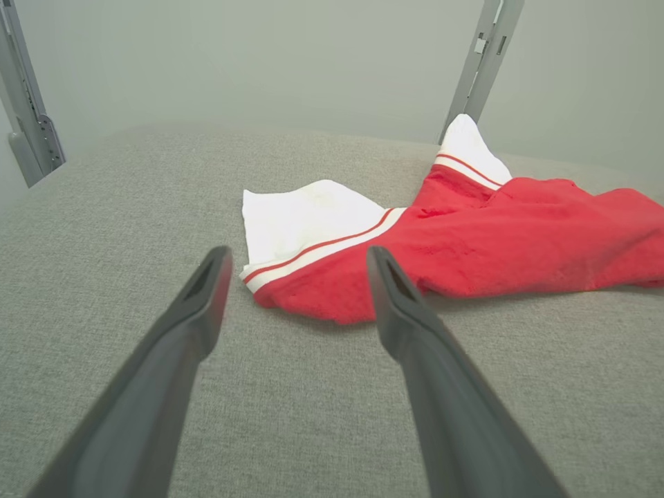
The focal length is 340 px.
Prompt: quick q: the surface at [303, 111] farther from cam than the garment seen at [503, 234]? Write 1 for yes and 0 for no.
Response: 1

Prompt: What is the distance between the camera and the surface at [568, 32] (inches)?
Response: approx. 27.9 in

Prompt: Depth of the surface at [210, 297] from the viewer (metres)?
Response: approx. 0.082 m

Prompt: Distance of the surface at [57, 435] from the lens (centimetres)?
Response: approx. 15.7 cm

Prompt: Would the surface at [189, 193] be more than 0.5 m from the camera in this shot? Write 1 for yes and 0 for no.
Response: 0

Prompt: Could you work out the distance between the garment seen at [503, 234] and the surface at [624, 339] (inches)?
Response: approx. 4.4 in

